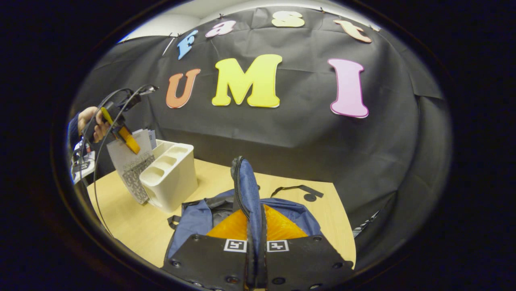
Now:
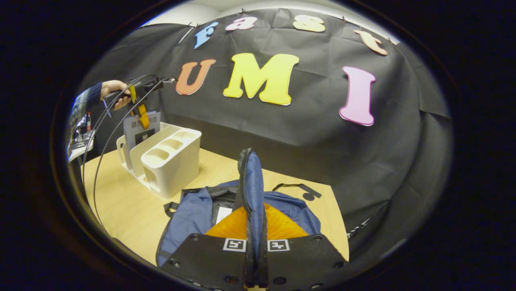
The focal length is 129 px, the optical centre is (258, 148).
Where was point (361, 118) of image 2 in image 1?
[355, 111]
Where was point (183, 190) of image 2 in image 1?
[183, 204]
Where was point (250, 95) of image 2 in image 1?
[238, 101]
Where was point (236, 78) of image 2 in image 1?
[222, 85]
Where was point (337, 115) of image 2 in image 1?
[329, 111]
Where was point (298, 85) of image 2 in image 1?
[284, 85]
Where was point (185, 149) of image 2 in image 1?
[180, 164]
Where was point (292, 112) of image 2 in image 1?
[283, 113]
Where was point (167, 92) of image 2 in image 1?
[159, 107]
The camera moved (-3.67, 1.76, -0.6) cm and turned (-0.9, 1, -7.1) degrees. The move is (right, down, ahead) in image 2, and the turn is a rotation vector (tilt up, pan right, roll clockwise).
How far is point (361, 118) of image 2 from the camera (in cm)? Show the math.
Same point in image 1: (355, 111)
Lens distortion: too large to triangulate
Depth by eye: about 42.6 cm
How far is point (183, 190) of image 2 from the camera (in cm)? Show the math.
Same point in image 1: (183, 204)
Lens distortion: too large to triangulate
Depth by eye: about 33.8 cm
